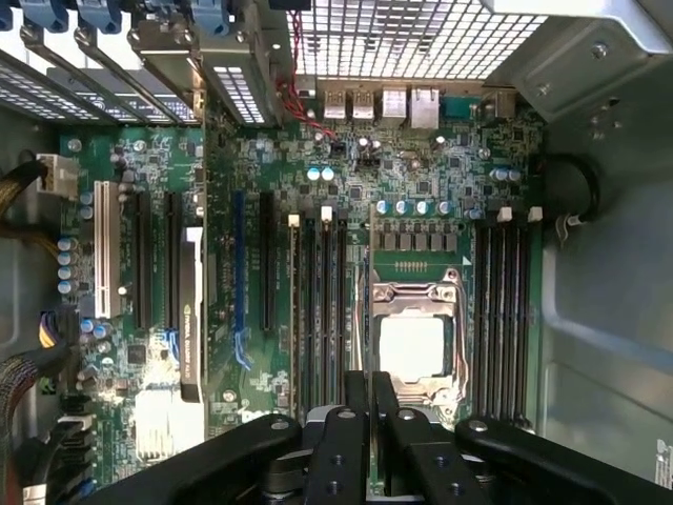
Is it more than 200mm from the camera to the spot at (257, 317)? Answer yes or no.
Yes
What's the camera's distance to the spot at (413, 24)? Roughly is fine.
178mm.
At what distance from the camera does the spot at (201, 231) appear? Roughly is fine.
Depth: 208mm.
camera to the spot at (33, 33) distance pls
Roughly is fine.
It's 161mm away.
In terms of distance to the camera, which is greater: the spot at (259, 142) or the spot at (644, 441)?
Probably the spot at (259, 142).
how far is it the spot at (644, 441) to the spot at (201, 231)
Roughly is fine.
Approximately 235mm.
